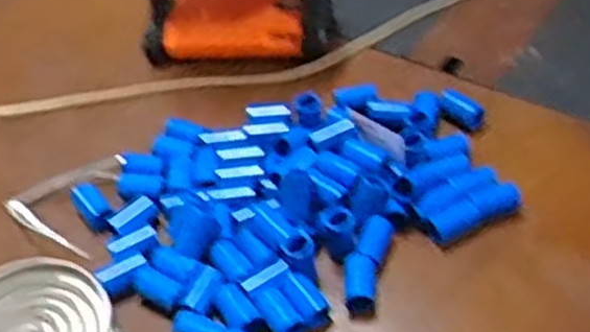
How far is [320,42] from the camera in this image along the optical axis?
93.0 cm

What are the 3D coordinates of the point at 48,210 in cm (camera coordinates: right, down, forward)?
(-24.3, 4.5, 83.0)

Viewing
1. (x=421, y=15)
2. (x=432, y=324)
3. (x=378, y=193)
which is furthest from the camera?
(x=421, y=15)

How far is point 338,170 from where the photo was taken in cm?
75.8

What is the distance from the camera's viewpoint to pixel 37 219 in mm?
824

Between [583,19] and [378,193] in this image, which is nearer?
[378,193]

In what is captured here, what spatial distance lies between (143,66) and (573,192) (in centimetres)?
52.1

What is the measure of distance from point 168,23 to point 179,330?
0.40 metres

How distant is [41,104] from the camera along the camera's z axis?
958mm

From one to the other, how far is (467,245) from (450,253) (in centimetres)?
1.6

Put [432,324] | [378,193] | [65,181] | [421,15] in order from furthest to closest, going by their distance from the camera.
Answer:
[421,15]
[65,181]
[378,193]
[432,324]

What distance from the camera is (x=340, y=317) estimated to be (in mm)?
695

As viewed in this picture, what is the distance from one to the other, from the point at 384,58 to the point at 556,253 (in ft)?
1.06

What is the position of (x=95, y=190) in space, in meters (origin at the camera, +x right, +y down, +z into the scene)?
(-0.195, 0.025, 0.819)

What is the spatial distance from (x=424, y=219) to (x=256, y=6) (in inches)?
13.39

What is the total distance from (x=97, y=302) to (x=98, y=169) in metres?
0.16

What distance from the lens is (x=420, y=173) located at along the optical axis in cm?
76.0

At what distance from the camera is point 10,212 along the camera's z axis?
0.83 meters

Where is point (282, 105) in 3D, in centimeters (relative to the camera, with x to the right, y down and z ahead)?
(-1.2, -6.2, 85.4)

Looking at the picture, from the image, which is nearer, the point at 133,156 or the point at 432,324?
the point at 432,324

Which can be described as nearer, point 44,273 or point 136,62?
point 44,273

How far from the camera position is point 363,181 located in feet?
2.44

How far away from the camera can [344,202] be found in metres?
0.74
